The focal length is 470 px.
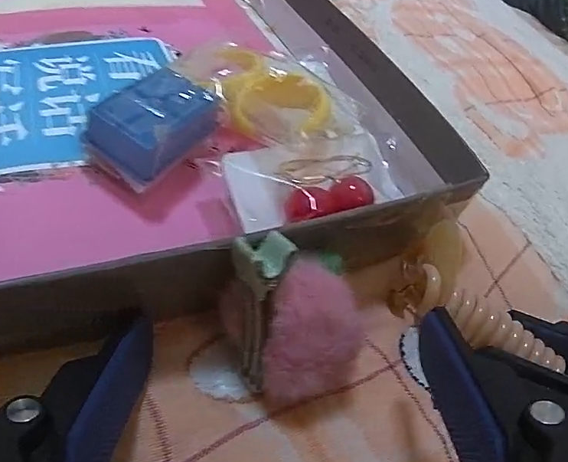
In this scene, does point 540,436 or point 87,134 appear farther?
point 87,134

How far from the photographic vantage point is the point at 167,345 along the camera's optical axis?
0.124 meters

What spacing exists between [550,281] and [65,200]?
0.200 meters

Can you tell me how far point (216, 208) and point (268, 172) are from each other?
0.022m

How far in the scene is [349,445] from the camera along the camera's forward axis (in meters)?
0.120

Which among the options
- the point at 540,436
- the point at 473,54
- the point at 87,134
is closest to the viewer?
the point at 540,436

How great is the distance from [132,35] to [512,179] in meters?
0.212

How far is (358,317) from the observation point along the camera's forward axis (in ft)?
0.395

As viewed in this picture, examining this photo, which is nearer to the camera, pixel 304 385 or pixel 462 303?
pixel 304 385

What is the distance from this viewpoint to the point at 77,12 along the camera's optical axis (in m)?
0.215

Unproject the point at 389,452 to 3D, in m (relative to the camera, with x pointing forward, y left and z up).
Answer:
(0.121, -0.030, -0.063)

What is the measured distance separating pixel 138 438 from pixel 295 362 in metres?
0.044

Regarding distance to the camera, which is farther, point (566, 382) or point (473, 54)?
point (473, 54)

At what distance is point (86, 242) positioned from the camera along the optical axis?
0.136 metres

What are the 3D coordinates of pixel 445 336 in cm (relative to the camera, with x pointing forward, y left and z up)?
(10.4, -3.7, -2.5)

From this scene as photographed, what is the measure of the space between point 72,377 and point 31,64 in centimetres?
15.0

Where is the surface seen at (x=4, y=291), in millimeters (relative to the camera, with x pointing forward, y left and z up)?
(82, 56, -13)

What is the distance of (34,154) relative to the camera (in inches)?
5.82

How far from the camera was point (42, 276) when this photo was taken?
0.283 ft

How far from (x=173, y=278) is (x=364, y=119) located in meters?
0.138

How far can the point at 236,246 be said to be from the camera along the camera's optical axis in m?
0.107

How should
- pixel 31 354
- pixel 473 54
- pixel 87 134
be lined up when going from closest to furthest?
pixel 31 354, pixel 87 134, pixel 473 54

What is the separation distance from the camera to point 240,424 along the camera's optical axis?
116 millimetres
